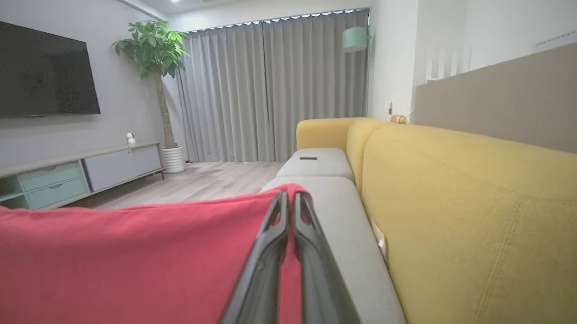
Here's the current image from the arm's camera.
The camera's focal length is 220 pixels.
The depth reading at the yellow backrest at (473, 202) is 0.33 m.
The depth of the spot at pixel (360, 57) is 3.11 m.
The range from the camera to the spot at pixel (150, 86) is 3.04 m.
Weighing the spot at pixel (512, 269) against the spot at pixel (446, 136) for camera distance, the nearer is the spot at pixel (512, 269).
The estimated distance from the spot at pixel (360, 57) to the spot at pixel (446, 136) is 3.03 m.
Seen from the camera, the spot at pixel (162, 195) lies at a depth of 2.29 m.
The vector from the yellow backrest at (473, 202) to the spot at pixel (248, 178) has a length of 2.59 m.
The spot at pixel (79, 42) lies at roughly 2.04 m from the camera.
